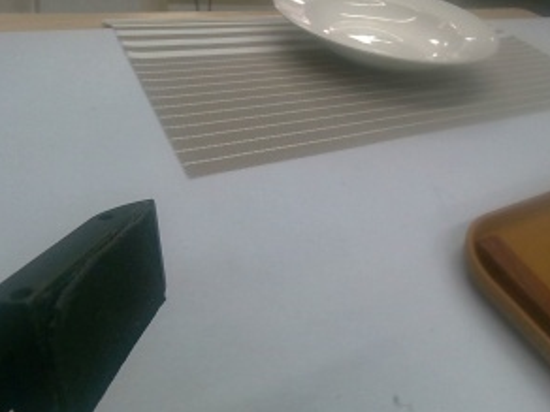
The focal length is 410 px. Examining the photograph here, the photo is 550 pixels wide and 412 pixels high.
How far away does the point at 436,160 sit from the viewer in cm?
26.1

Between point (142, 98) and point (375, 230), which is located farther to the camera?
point (142, 98)

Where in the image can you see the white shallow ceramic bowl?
(387, 25)

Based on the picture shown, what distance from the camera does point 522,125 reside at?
31.2 cm

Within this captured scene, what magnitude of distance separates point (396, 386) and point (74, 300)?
0.13 metres

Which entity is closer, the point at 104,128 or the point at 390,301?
the point at 390,301

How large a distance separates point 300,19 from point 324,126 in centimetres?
12.8

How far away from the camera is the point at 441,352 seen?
0.16m

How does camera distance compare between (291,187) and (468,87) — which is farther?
(468,87)

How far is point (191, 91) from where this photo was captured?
29.7 centimetres

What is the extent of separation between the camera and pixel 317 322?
0.547 feet

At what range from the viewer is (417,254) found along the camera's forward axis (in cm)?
19.9

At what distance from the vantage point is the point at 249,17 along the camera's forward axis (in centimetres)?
42.8

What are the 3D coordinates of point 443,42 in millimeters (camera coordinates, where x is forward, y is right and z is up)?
(383, 165, 161)

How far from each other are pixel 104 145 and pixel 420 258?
0.608ft

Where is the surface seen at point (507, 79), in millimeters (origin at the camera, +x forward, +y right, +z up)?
(379, 230, 125)

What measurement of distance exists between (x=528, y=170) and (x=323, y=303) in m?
0.19

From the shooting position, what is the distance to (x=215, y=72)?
323mm
